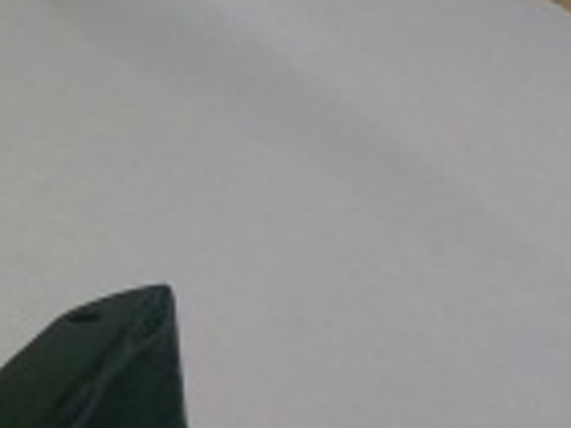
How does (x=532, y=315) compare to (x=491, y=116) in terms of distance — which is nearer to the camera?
(x=532, y=315)

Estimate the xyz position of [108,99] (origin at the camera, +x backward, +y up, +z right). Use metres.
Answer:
(-0.290, 0.035, -0.053)

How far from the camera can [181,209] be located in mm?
256

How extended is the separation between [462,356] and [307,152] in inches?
3.65

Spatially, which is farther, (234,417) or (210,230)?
(210,230)

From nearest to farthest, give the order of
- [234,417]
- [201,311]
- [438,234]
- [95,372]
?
[95,372] < [234,417] < [201,311] < [438,234]

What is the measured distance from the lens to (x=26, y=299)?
0.216m

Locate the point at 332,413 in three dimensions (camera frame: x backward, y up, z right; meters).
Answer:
(-0.209, -0.047, 0.011)

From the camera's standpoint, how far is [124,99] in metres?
0.292

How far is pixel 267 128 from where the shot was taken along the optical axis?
30.2cm

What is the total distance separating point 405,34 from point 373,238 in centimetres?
15.5

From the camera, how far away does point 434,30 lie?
40.7 cm

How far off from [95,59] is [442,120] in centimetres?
12.6

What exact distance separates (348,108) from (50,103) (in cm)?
10.3

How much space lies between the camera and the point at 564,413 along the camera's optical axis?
8.96 inches

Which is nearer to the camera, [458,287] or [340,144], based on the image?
[458,287]

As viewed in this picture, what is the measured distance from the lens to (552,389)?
0.235 m

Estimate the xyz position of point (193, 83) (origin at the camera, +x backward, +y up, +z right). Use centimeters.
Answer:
(-31.2, 4.3, -2.9)

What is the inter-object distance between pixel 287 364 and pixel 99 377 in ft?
0.465

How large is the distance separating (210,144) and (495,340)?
0.107 meters

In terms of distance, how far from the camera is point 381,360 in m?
0.227

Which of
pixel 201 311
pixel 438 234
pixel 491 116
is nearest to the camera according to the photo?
pixel 201 311

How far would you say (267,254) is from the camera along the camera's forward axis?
0.822 feet
